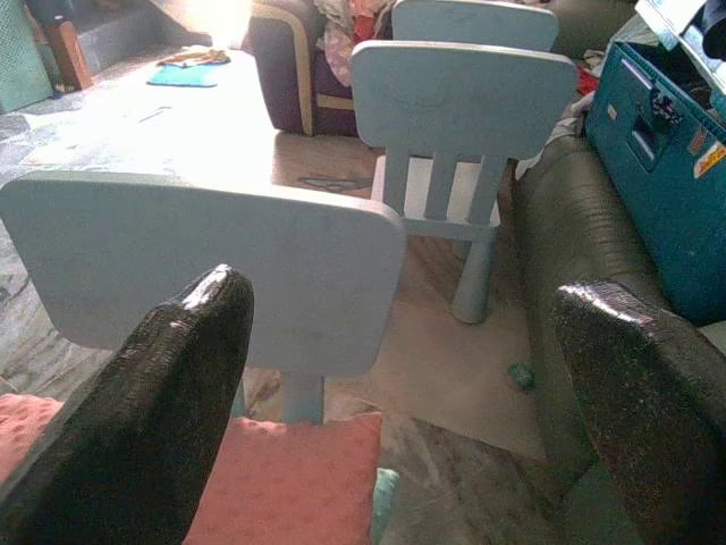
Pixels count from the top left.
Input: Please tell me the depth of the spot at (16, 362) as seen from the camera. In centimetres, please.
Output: 104.1 centimetres
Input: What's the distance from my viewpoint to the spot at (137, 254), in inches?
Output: 16.8 inches
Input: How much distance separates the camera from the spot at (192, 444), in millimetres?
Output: 71 millimetres
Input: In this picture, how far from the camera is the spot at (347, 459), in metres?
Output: 0.425 metres
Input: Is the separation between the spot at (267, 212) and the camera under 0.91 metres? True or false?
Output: True
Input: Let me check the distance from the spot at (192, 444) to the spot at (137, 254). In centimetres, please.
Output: 40.6 centimetres
